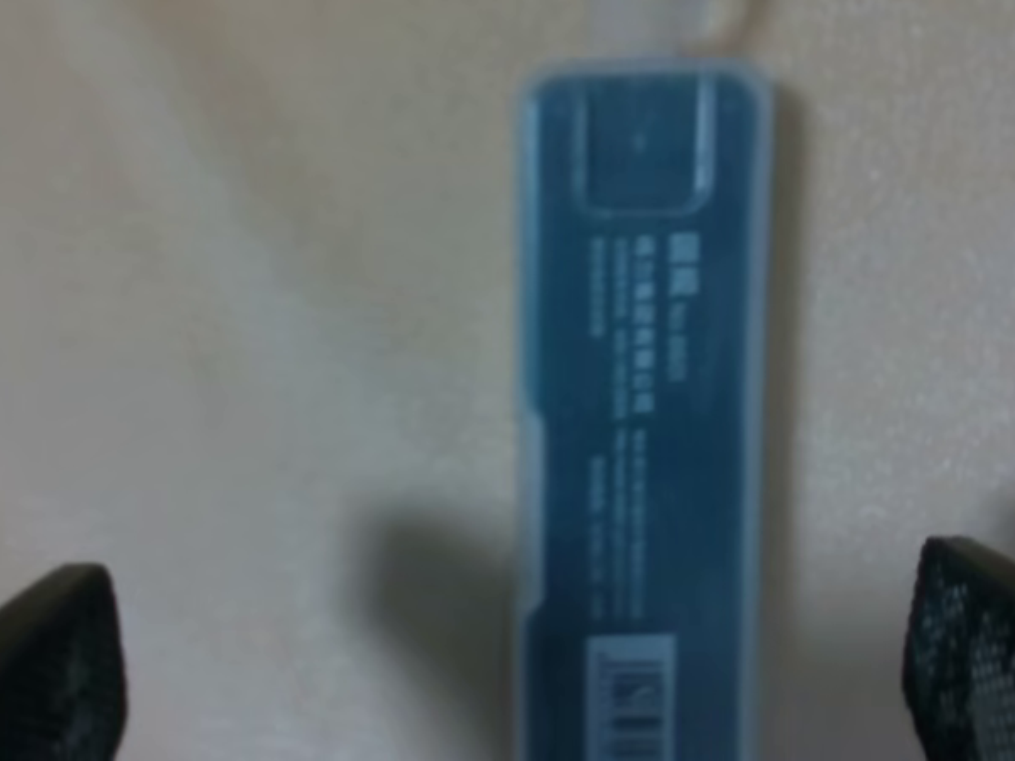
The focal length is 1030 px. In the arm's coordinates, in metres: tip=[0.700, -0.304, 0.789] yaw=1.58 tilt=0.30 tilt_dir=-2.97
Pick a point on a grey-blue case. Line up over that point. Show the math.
Grey-blue case: at (648, 156)
Spot straight below the gripper: (516, 548)
Gap right in the image ≈ 0.017 m
Gap up in the image ≈ 0.055 m
Image right, in the arm's axes = (cos(yaw), sin(yaw)) = (cos(1.58), sin(1.58)) = (-0.009, 1.000)
Image up, in the arm's axes = (-sin(yaw), cos(yaw)) = (-1.000, -0.009)
Move = gap right · image right + gap up · image up = 0.017 · (-0.009, 1.000) + 0.055 · (-1.000, -0.009) = (-0.055, 0.017) m
New position = tip + move = (0.700, -0.304) + (-0.055, 0.017) = (0.645, -0.287) m
Distance to move = √((-0.055)² + 0.017²) = 0.058 m
Lined up already (within 0.02 m)? 0.058 ≥ 0.02, so no
